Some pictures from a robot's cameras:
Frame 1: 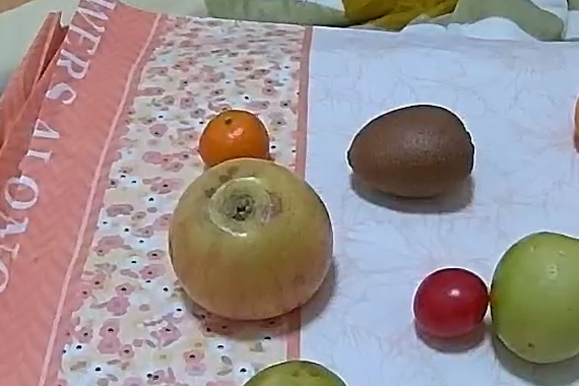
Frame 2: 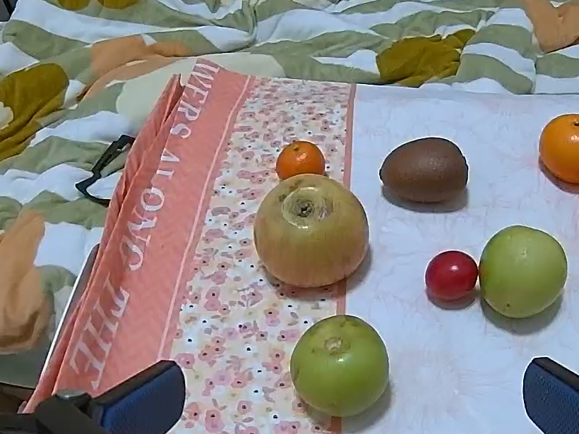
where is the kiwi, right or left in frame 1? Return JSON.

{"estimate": "right"}

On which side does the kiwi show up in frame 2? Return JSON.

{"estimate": "right"}

